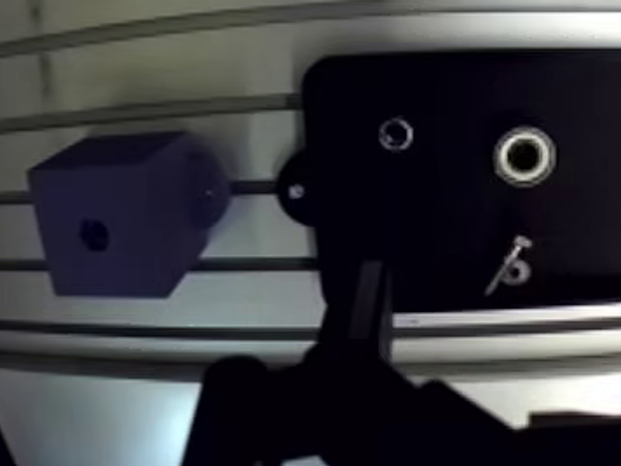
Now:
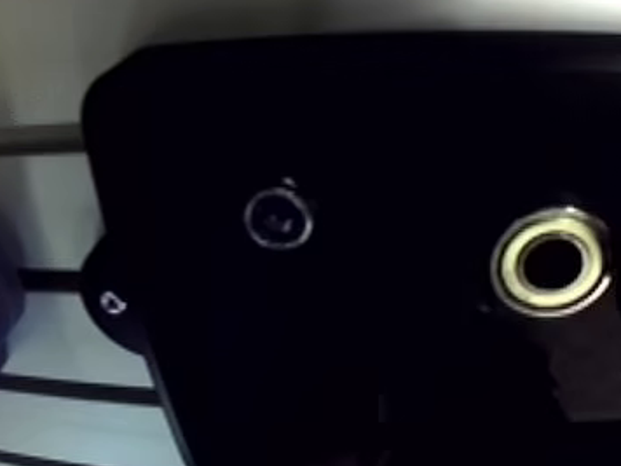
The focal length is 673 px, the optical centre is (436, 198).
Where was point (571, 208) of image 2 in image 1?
[531, 126]
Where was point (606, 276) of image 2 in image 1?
[551, 164]
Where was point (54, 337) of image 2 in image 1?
[244, 229]
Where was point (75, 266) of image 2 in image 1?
[271, 177]
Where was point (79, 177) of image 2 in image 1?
[284, 124]
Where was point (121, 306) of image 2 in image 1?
[302, 191]
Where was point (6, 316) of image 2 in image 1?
[219, 209]
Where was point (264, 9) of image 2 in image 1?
[389, 39]
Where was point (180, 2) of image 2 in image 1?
[348, 35]
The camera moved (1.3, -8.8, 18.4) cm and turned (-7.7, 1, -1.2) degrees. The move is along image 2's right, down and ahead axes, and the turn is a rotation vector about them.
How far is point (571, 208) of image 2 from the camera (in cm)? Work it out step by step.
Same point in image 1: (531, 126)
Lens distortion: small
Without the rotation = (531, 126) rotated by (7.7, -1, 1.2) degrees = (524, 35)
Disparity in y = 35 - 208 = -173 px
Pixels from centre = 35 - 198 = -163 px
Depth = (focal length * move down - pixels from centre * move ahead) / disparity = (673 * (-8.8) - (-163) * 18.4) / (-173) = (-5922.4 - (-2999.2)) / (-173) = -2923.2 / (-173) = 16.9 cm
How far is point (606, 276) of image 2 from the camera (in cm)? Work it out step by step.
Same point in image 1: (551, 164)
Lens distortion: small
Without the rotation = (551, 164) rotated by (7.7, -1, 1.2) degrees = (542, 75)
Disparity in y = 75 - 276 = -201 px
Pixels from centre = 75 - 198 = -123 px
Depth = (focal length * move down - pixels from centre * move ahead) / disparity = (673 * (-8.8) - (-123) * 18.4) / (-201) = (-5922.4 - (-2263.2)) / (-201) = -3659.2 / (-201) = 18.2 cm
